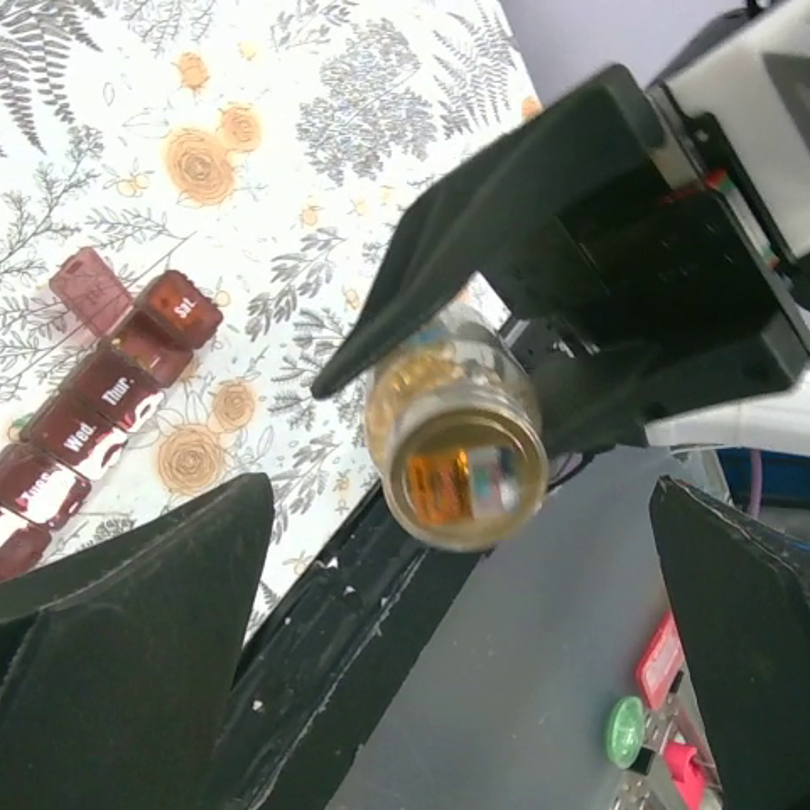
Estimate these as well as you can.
the bottle seen at (453, 414) distance along gripper axis (millimeters)	15
lateral correction for the dark red pill organizer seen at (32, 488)	left
side offset from the gripper to the bottle seen at (453, 414) (millimeters; count right as positive)	-2
